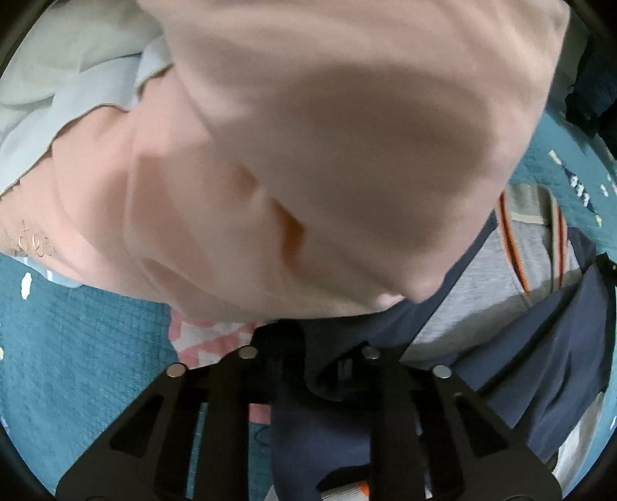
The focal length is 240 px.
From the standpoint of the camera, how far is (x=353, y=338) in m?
0.094

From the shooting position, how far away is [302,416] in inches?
3.47

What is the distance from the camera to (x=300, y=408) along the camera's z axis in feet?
0.295

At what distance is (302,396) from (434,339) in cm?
8.7

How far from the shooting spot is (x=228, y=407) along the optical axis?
0.059 metres

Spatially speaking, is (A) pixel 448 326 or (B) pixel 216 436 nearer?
(B) pixel 216 436

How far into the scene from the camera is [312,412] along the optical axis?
8.9 cm

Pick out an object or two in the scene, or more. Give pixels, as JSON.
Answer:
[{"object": "big pink garment", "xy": [328, 135]}, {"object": "teal quilt", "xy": [77, 347]}]

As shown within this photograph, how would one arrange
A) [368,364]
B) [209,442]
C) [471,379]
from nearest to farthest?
[209,442], [368,364], [471,379]

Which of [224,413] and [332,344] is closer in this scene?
[224,413]

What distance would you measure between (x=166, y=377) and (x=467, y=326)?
0.552 feet

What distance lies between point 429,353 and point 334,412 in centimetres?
7.2

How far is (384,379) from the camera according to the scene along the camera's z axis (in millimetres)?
72

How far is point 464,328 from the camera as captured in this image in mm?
124

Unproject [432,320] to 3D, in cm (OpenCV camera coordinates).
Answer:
(7.5, 4.3, 12.5)

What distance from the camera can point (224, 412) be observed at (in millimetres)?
57

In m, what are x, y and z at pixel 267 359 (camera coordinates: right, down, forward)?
(-0.016, 0.043, 0.085)

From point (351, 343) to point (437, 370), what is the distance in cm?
3.8
